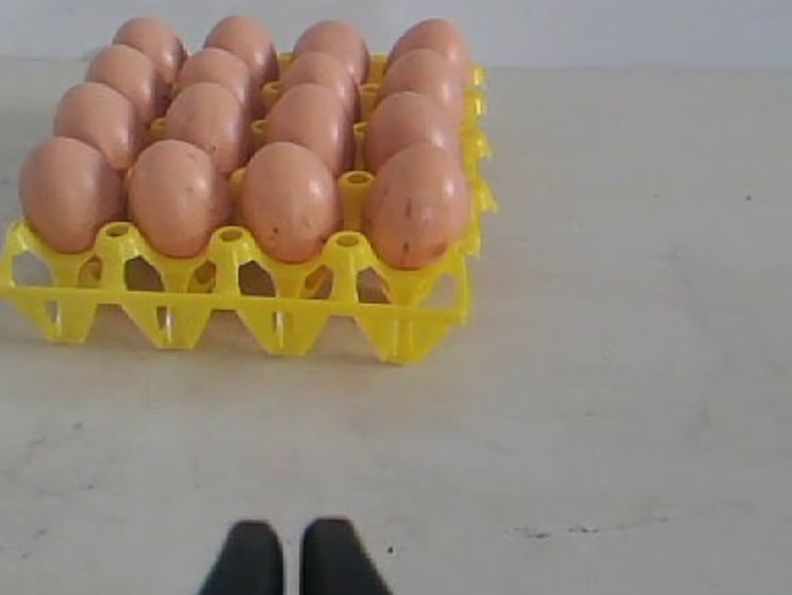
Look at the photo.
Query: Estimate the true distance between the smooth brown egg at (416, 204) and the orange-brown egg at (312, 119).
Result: approx 66 millimetres
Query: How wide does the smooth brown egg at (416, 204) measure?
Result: The smooth brown egg at (416, 204): about 51 millimetres.
